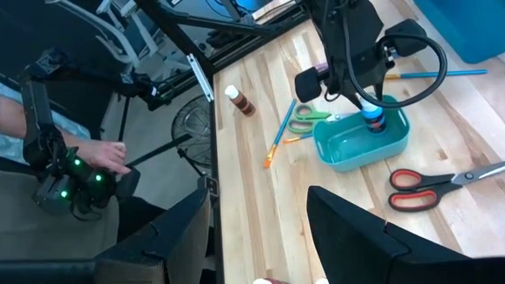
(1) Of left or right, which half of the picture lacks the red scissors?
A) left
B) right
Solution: A
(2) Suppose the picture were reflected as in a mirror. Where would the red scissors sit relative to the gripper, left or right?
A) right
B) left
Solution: B
